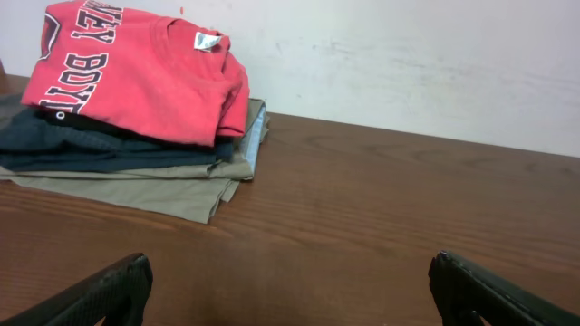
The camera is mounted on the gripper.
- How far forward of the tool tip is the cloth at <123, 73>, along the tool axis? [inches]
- That'd be 10.7 in.
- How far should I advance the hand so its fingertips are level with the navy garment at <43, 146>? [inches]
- 9.0 in in the pointing direction.
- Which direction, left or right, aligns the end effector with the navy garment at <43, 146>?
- Left, judging by the image.
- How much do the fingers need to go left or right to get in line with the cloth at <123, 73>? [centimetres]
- Approximately 19.1 cm to the left.
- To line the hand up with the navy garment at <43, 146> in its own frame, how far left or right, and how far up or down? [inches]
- It's 10.9 in to the left and 2.1 in down in the gripper's frame.
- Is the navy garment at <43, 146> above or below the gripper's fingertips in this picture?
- The navy garment at <43, 146> appears above the gripper's fingertips in the picture.
